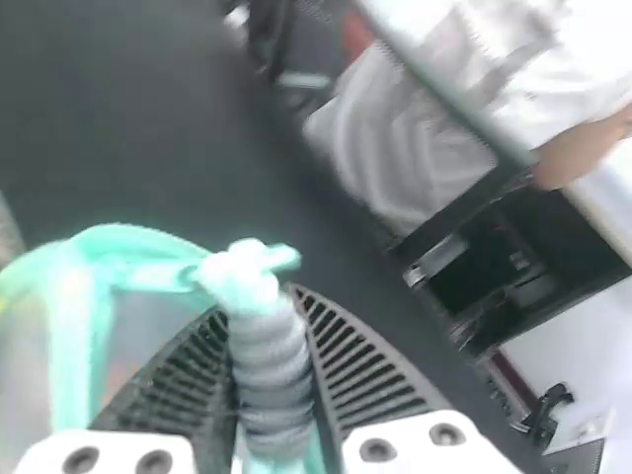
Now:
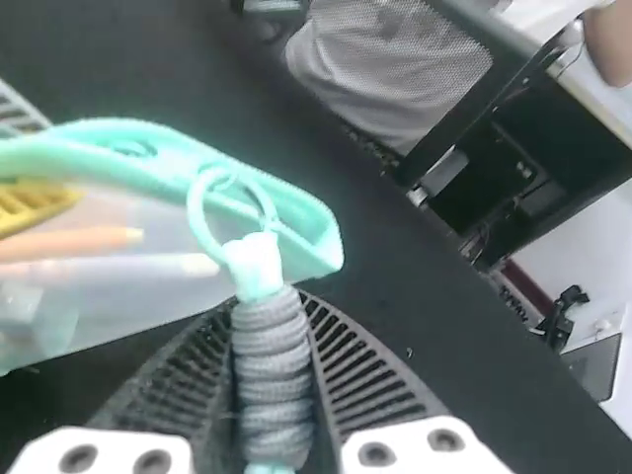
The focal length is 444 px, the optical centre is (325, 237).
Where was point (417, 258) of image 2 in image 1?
[409, 335]
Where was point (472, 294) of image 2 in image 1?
[459, 378]
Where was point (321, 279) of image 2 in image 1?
hidden
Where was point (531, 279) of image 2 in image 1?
[518, 372]
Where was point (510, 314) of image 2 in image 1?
[494, 406]
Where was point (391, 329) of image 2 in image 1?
hidden
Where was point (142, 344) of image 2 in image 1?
hidden
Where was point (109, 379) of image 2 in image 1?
hidden
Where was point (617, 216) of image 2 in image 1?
[606, 319]
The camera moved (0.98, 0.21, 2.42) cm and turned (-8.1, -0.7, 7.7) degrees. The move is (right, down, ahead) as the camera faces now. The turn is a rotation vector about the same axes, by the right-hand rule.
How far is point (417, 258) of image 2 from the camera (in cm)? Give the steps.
In image 1: (409, 335)
Lens distortion: small
Corrected for the turn = (409, 335) rotated by (8.1, 0.7, -7.7) degrees = (421, 259)
Shift in x = 421 − 417 = 4 px, too small to triangulate
Estimated depth ≈ 46.5 cm
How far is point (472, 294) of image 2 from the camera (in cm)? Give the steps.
In image 1: (459, 378)
Lens distortion: small
Corrected for the turn = (459, 378) rotated by (8.1, 0.7, -7.7) degrees = (474, 293)
Shift in x = 474 − 472 = 2 px, too small to triangulate
Estimated depth ≈ 47.6 cm
